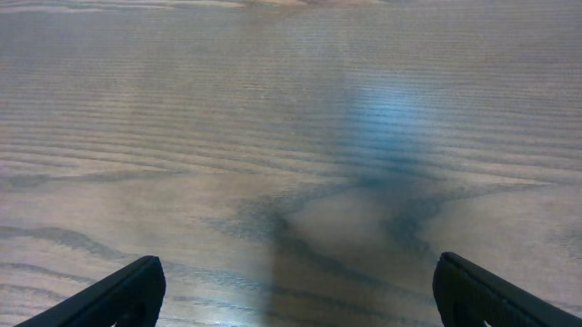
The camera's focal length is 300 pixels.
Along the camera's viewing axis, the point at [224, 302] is 18.1 centimeters out.
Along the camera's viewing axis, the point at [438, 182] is 20.0 centimeters out.
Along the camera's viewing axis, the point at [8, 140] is 24.8 centimeters out.
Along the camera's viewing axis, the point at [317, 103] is 23.6 centimeters out.
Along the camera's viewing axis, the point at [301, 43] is 26.4 centimeters out.
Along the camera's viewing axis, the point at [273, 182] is 21.1 centimeters out.
